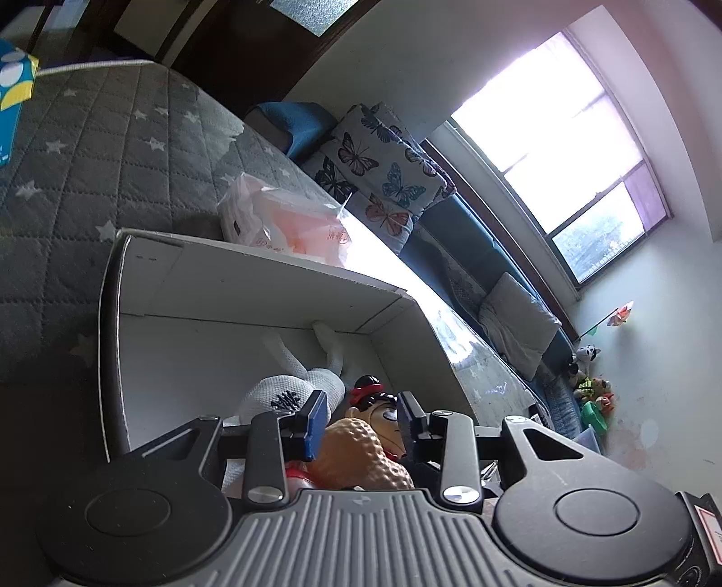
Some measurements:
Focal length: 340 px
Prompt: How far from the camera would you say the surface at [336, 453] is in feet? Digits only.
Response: 0.5

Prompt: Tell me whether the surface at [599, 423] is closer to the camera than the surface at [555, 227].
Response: yes

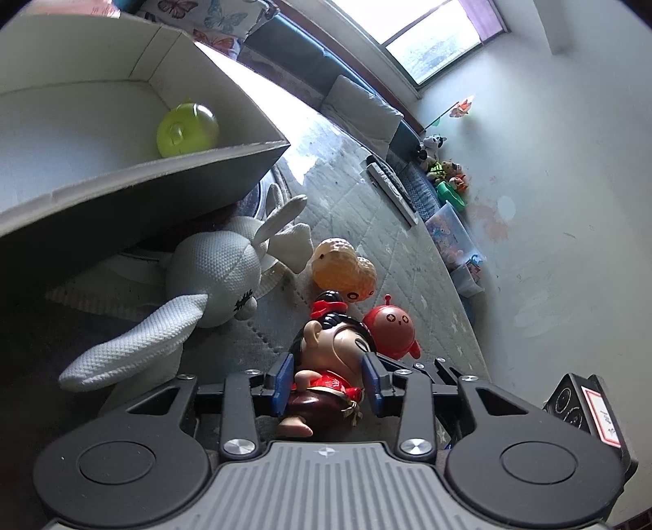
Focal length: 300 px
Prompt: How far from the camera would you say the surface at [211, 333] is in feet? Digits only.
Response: 0.5

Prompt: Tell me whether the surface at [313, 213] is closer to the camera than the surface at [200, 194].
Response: no

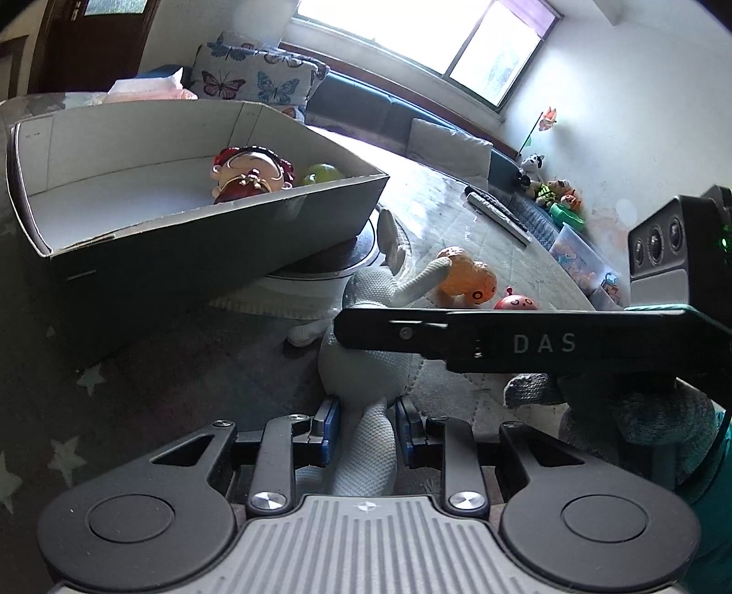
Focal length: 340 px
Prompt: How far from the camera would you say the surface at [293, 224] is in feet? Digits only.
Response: 0.7

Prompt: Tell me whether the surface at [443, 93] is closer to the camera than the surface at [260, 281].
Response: no

